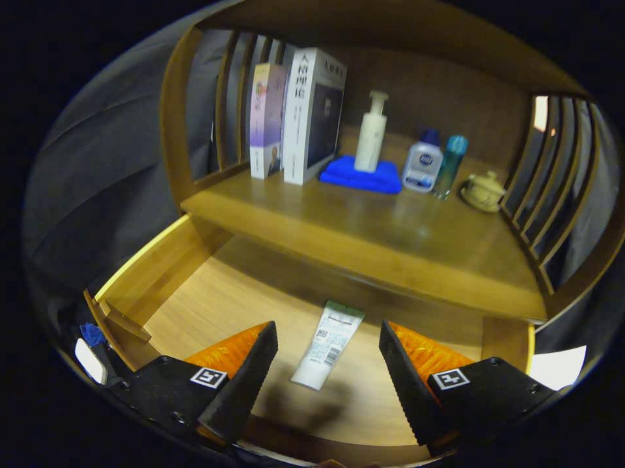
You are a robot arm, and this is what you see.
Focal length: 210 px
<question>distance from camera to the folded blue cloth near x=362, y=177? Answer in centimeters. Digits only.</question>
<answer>27.0</answer>
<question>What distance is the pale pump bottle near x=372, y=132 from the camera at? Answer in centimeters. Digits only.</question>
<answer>27.9</answer>
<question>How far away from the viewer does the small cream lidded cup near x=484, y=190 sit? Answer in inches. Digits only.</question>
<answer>10.2</answer>
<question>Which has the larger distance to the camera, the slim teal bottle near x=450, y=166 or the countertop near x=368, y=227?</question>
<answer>slim teal bottle</answer>
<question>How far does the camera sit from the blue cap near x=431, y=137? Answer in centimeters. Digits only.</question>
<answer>25.4</answer>
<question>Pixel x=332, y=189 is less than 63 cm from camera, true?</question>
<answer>Yes</answer>
